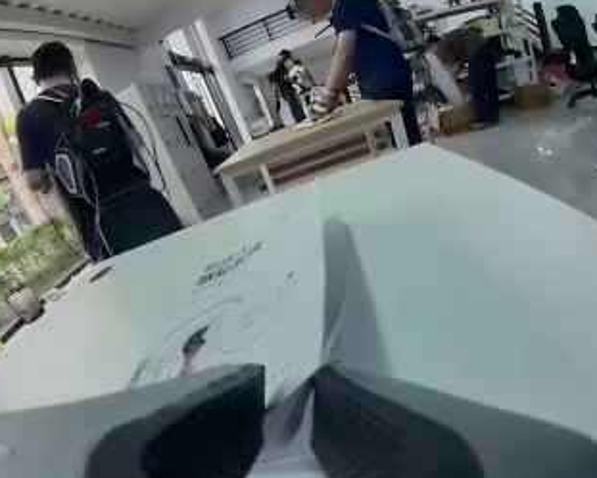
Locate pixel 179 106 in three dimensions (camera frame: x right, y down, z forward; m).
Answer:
(-1.695, -1.900, 3.739)

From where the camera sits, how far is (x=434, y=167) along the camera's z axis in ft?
1.29

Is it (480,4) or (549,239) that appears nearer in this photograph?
(549,239)

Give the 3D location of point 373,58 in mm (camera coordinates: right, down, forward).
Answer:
(407, -954, 1375)

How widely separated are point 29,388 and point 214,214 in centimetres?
368.3

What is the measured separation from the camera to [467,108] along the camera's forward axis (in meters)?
2.95

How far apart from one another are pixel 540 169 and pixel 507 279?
95.60 inches

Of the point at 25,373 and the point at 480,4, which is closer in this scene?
the point at 25,373

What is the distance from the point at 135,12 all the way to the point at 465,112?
446.4 cm

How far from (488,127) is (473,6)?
1.90 metres

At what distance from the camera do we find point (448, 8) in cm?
304.0

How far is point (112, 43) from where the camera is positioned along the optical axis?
312.5 centimetres

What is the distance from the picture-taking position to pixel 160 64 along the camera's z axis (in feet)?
14.47

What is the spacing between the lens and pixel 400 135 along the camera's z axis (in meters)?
1.34

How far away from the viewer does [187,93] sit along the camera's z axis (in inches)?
174.21

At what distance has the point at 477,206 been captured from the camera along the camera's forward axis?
276mm

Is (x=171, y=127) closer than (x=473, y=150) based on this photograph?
No
